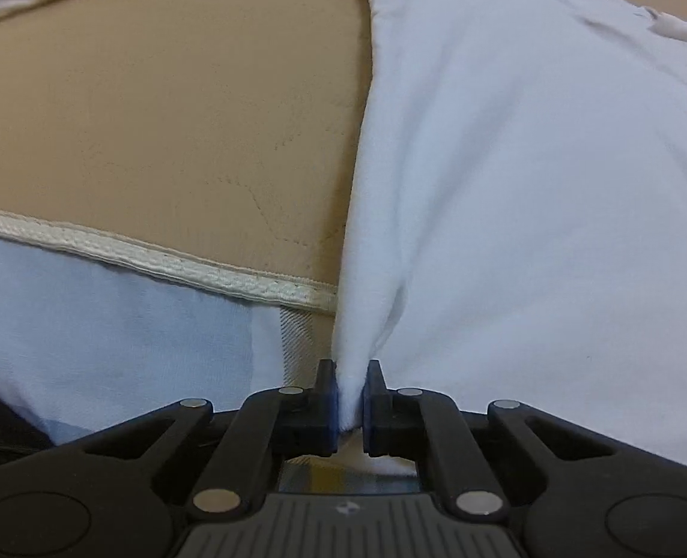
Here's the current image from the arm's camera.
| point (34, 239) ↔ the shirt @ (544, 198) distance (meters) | 0.303 |
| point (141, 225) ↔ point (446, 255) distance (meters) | 0.161 |
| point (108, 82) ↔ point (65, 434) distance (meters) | 0.219 |
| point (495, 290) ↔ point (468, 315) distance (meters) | 0.022 |
